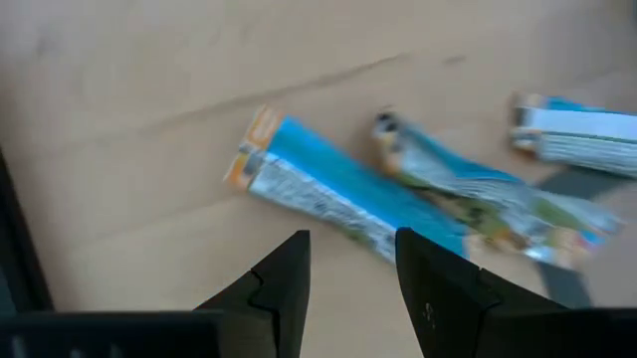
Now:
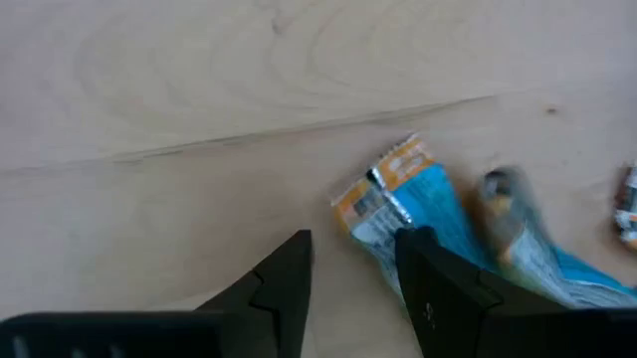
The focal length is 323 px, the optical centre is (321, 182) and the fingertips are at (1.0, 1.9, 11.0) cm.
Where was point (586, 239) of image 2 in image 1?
[495, 151]
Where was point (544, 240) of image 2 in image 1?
[439, 155]
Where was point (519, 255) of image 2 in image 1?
[411, 167]
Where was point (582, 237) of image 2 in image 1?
[492, 150]
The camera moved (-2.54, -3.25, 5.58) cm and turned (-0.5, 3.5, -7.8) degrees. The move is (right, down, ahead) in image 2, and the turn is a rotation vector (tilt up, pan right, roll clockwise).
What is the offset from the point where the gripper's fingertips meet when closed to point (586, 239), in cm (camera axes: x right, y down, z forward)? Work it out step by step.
Same point in image 1: (495, 151)
Lens distortion: small
Corrected for the turn = (495, 151) rotated by (0.5, -3.5, 7.8) degrees = (473, 171)
Disparity in x = 473 - 586 = -113 px
Pixels from centre = 473 - 321 = 152 px
Depth = (focal length × move right - pixels from centre × move ahead) / disparity = (323 × (-2.54) - 152 × 5.58) / (-113) = (-820.42 - 848.16) / (-113) = -1668.58 / (-113) = 14.8 cm
Right of the camera ≈ 12.3 cm
Down from the camera ≈ 2.6 cm
Offset = (right, down, depth) - fingertips = (12.3, 2.6, 14.8) - (1.0, 1.9, 11.0) = (11.3, 0.7, 3.8) cm
Between the fingers? no
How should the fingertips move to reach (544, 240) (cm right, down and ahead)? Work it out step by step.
Same point in image 1: (439, 155)
Lens distortion: small
Corrected for the turn = (439, 155) rotated by (0.5, -3.5, 7.8) degrees = (420, 167)
Disparity in x = 420 - 544 = -124 px
Pixels from centre = 420 - 321 = 99 px
Depth = (focal length × move right - pixels from centre × move ahead) / disparity = (323 × (-2.54) - 99 × 5.58) / (-124) = (-820.42 - 552.42) / (-124) = -1372.84 / (-124) = 11.1 cm
Right of the camera = (x - centre x) × depth / focal length = (544 - 321) × 11.1 / 323 = 7.7 cm
Down from the camera = (y - centre y) × depth / focal length = (240 - 182) × 11.1 / 323 = 2.0 cm
Offset = (right, down, depth) - fingertips = (7.7, 2.0, 11.1) - (1.0, 1.9, 11.0) = (6.7, 0.1, 0.1) cm
Between the fingers? no
